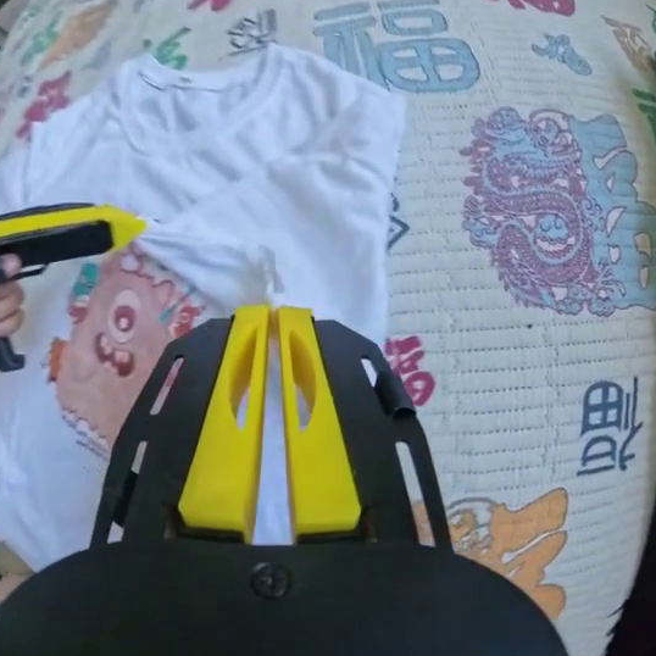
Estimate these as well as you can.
Operator: Would you say the shirt at x=239, y=126 sits under 20cm away from the camera?
Robot: No.
Operator: Would you say the point at x=321, y=276 sits under 18cm away from the camera?
Robot: No.
Operator: Would you say the point at x=512, y=276 sits under 10cm away from the camera?
Robot: No.
Operator: Would you say the point at x=70, y=496 sits under 50cm away from the camera?
Robot: Yes.
Operator: Would you say the point at x=184, y=454 sits under 4.4cm away from the camera?
Robot: No.
Operator: Would you say the point at x=513, y=295 sits under 49cm away from the camera?
Robot: Yes.
